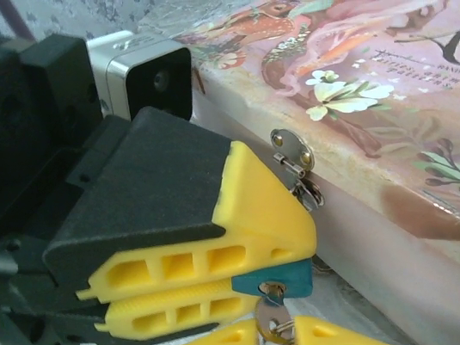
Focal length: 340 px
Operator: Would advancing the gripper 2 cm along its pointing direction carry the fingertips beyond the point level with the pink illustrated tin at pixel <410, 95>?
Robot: no
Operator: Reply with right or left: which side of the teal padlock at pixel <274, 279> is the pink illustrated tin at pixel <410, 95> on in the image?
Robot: right
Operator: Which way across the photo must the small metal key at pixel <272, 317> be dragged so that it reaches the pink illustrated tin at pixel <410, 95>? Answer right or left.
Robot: right
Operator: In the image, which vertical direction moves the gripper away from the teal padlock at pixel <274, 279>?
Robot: down
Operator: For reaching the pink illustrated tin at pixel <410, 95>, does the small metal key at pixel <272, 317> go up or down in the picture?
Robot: up
